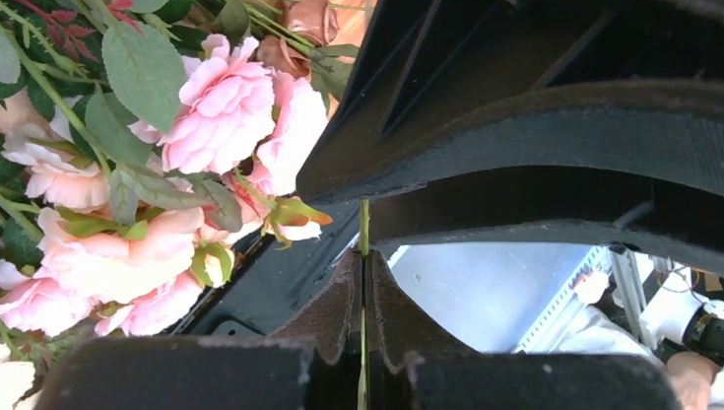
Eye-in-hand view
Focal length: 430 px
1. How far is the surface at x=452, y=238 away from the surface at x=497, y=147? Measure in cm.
About 5.3 centimeters
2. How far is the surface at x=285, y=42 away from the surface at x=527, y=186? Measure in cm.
About 20.1 centimeters
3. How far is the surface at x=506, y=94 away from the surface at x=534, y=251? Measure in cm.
About 54.5 centimeters
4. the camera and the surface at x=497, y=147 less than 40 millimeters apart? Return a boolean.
False
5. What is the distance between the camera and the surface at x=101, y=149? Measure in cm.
About 21.8 centimeters
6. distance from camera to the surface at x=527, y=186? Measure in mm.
About 111 millimeters
